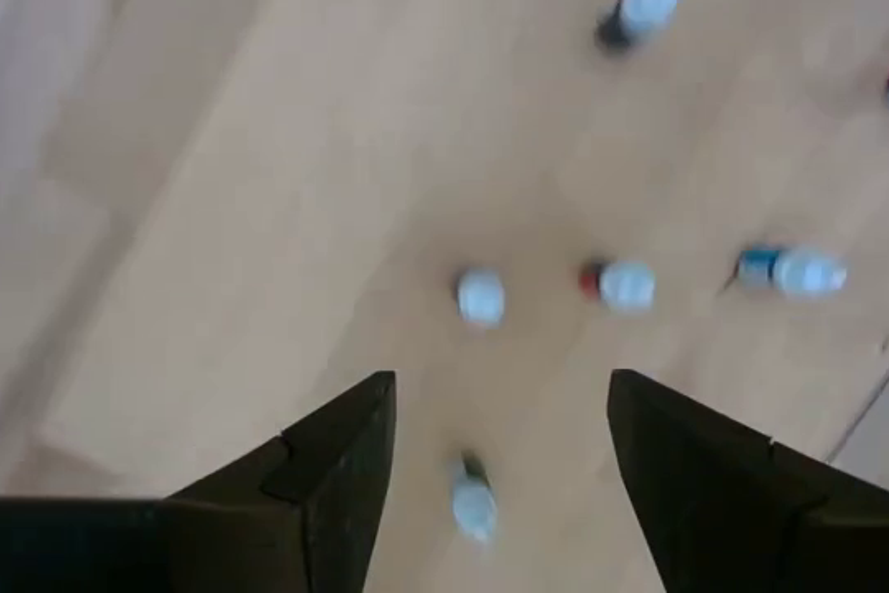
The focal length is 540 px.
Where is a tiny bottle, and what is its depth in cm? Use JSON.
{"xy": [804, 272], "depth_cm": 21.4}
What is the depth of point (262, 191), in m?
0.222
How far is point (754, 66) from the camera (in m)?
0.236
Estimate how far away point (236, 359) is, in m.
0.233
